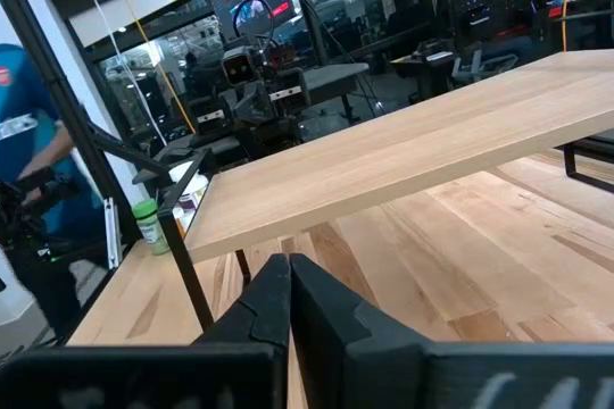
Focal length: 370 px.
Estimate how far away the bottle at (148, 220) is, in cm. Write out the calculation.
True size ≈ 10.2 cm
Endpoints: (142, 201), (160, 254)
Size in the image = √((160 - 142)² + (254 - 201)²) = 56 px
Distance = focal length · true size / size in the image = 370 · 10.2 / 56 = 67.4 cm
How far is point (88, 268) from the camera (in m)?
0.885
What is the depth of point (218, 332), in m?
0.061
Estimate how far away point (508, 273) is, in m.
0.331
